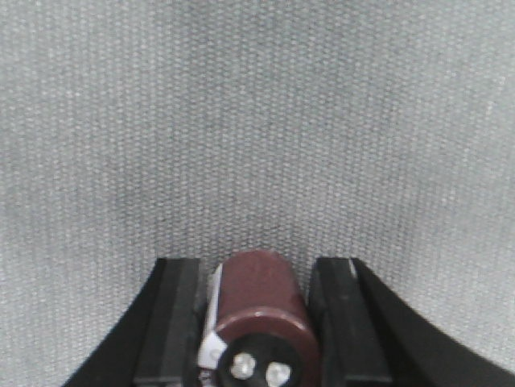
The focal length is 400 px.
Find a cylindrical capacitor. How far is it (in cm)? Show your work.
Pixel: (260, 343)
Edges: (206, 318), (308, 318)
Apparent span = 308 - 206 = 102 px
Physical span ≈ 2.4 cm
Distance from the camera = focal length · physical span / apparent span = 400 · 2.4 / 102 = 9.4 cm
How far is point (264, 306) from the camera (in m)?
0.09
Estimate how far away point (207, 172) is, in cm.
12.4
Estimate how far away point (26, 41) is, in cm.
11.3
